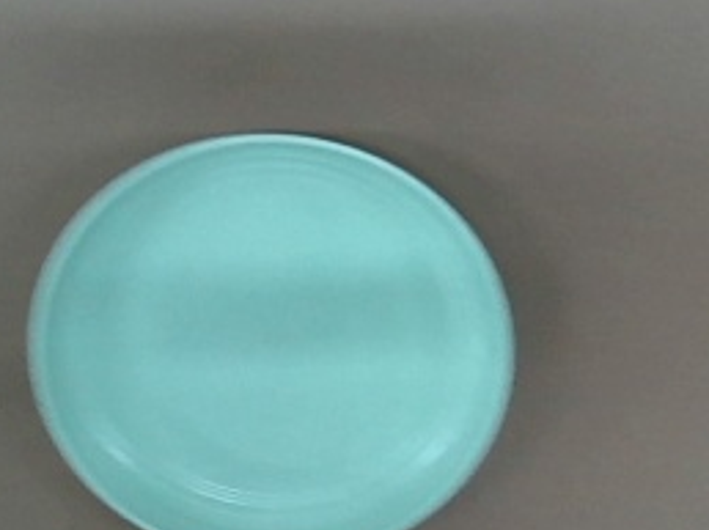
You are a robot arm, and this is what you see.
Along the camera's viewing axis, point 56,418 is 17.7 inches out.
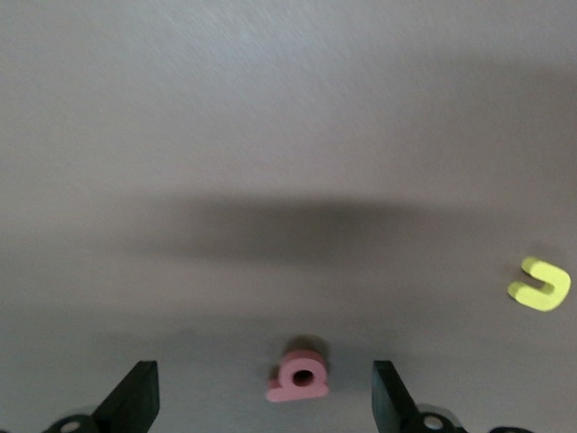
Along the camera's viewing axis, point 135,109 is 6.6 inches out.
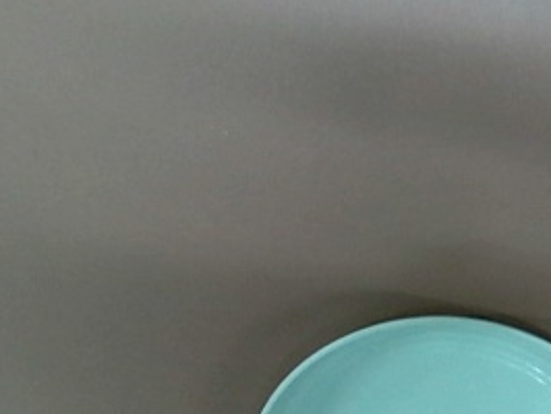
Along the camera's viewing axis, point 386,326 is 13.8 inches out.
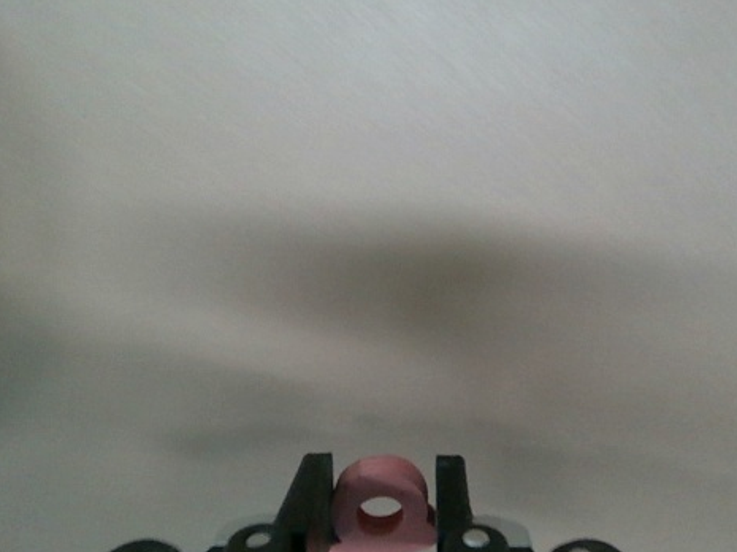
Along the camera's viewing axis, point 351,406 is 8.3 inches out.
